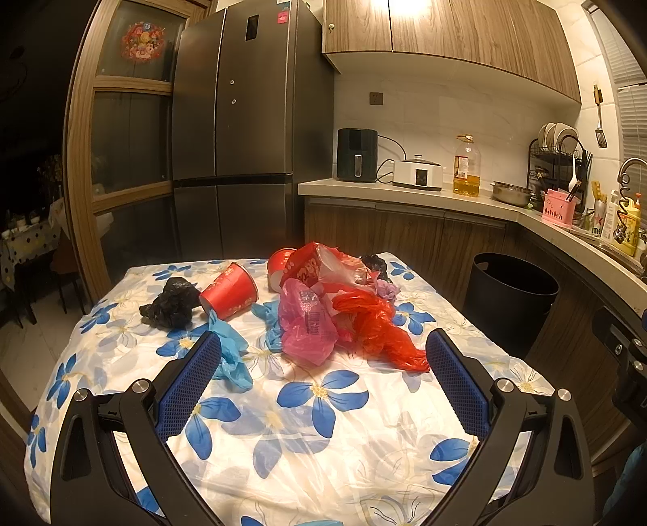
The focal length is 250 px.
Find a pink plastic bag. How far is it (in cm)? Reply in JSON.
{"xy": [309, 328], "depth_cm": 26.8}
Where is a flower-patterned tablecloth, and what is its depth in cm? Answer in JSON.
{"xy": [324, 437], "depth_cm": 20.8}
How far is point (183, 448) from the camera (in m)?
0.17
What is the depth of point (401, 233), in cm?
102.2
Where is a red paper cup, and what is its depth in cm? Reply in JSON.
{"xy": [231, 291], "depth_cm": 37.3}
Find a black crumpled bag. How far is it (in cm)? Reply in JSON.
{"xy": [170, 304], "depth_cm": 31.5}
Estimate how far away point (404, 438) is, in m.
0.21
